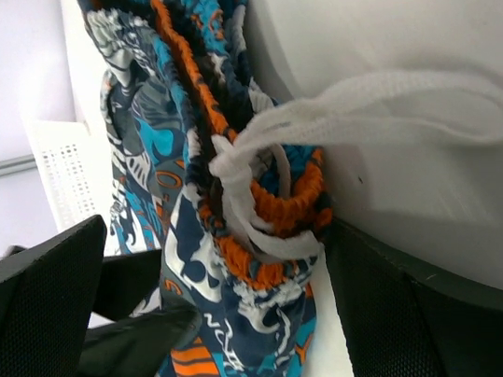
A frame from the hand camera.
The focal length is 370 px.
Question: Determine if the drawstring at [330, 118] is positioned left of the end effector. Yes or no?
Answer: no

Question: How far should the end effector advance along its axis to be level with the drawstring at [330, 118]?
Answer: Around 0.006m to go.

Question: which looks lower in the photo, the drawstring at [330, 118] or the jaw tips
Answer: The jaw tips are lower in the photo.

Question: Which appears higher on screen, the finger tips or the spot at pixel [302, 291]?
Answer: In the photo, the finger tips appear higher than the spot at pixel [302, 291].

